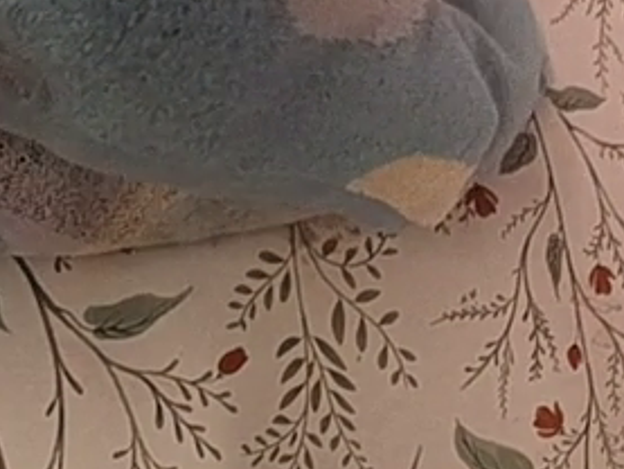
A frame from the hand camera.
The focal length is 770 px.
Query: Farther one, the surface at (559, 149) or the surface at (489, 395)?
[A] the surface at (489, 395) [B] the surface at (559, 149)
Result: B
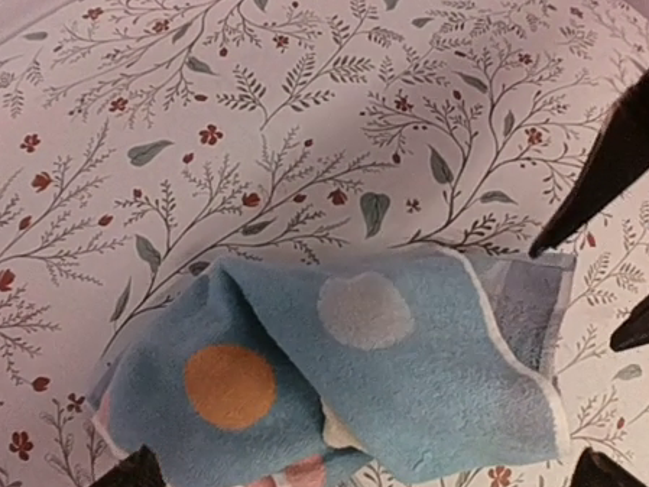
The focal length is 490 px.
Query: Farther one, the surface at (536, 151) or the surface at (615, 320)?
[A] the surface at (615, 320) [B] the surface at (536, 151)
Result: B
